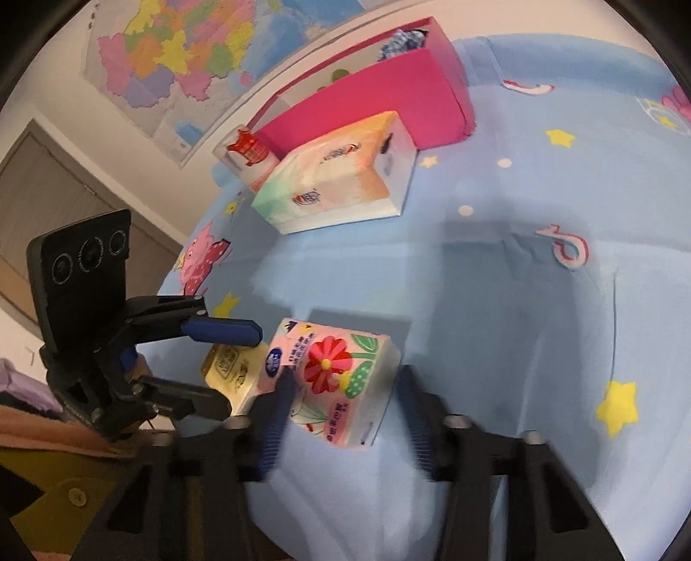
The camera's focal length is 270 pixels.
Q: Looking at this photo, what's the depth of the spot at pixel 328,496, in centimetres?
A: 11.1
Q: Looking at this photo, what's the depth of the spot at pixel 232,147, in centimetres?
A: 20.0
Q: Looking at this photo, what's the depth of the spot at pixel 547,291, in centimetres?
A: 9.7
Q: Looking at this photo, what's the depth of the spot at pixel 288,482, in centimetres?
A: 12.7
